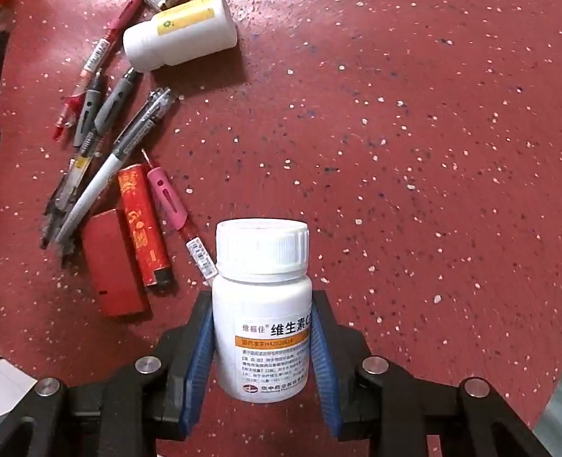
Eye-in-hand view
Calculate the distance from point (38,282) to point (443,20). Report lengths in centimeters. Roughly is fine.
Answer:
about 43 cm
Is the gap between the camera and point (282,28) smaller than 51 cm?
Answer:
yes
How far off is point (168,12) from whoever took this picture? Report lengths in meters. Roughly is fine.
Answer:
about 0.20 m
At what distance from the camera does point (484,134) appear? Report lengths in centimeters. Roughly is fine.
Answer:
about 23 cm
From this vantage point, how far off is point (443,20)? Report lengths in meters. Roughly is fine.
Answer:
about 0.22 m
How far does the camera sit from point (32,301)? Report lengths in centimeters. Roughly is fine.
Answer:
about 27 cm
